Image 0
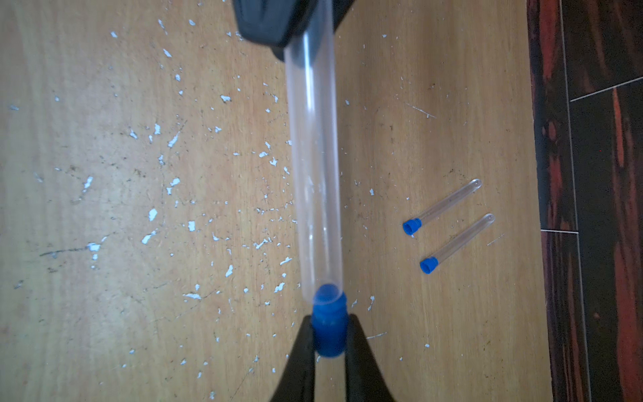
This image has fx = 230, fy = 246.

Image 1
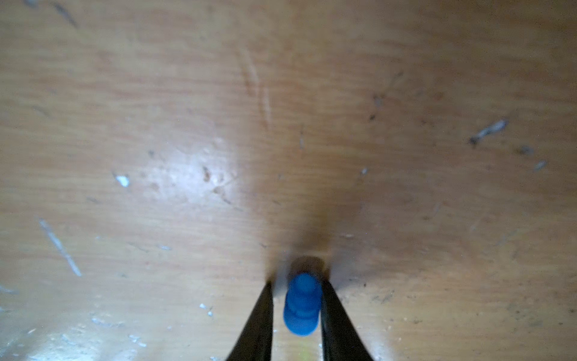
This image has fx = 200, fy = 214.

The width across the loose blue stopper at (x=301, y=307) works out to 0.014 m.
